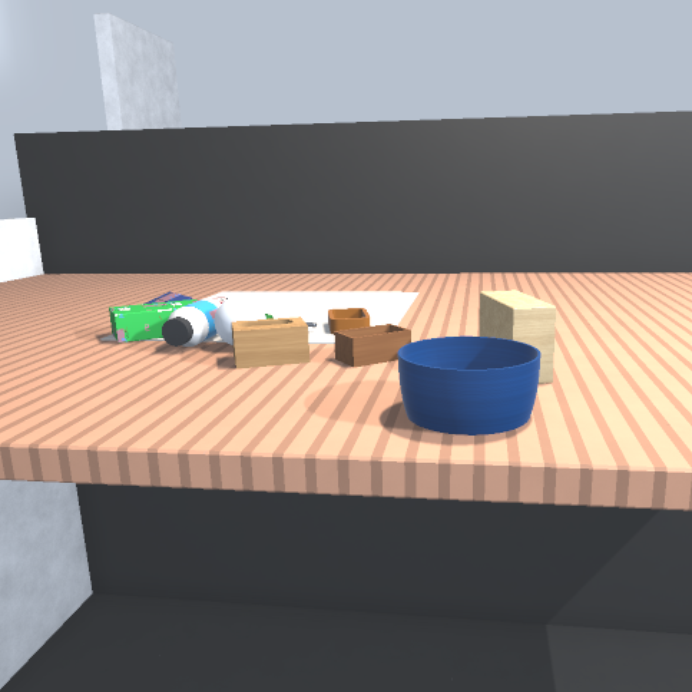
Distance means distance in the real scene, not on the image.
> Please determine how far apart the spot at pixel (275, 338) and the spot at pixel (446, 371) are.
10 in
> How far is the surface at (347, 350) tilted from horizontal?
90°
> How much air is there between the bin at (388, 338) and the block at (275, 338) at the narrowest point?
1 in
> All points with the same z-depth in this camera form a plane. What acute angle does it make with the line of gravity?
13°
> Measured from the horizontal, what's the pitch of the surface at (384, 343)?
90°
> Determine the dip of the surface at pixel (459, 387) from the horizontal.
88°
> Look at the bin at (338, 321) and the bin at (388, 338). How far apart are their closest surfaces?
3 in
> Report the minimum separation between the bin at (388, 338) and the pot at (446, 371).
5 in
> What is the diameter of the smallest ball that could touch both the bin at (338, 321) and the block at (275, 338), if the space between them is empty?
3 in
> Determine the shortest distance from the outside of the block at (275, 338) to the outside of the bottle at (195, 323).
2 in
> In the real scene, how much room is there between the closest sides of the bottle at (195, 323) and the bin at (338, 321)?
5 in
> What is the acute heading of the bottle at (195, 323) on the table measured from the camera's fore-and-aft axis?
12°
